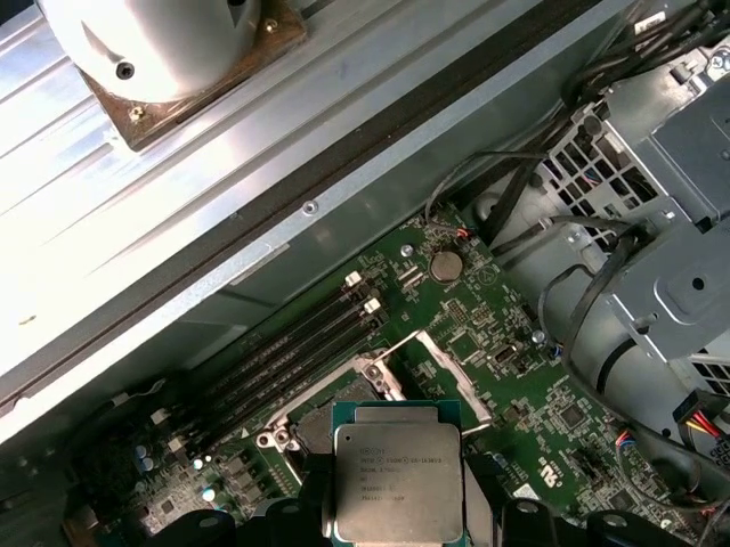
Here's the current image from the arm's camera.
The depth at the cpu @ (397,473) is 14.6 centimeters.
The point at (243,465) has a depth from the camera of 28.3 centimeters.
The point at (647,217) sits 23.7 centimeters from the camera.
The point at (130,528) has a depth from the camera of 28.4 centimeters.
The point at (436,367) and the point at (635,255) sit about 13.1 centimeters from each other.
Between the cpu @ (397,473) and the point at (45,311), the distance is 29.6 centimeters.
The 3D distance between the point at (243,465) and the point at (647,217) comes to 27.6 centimeters.
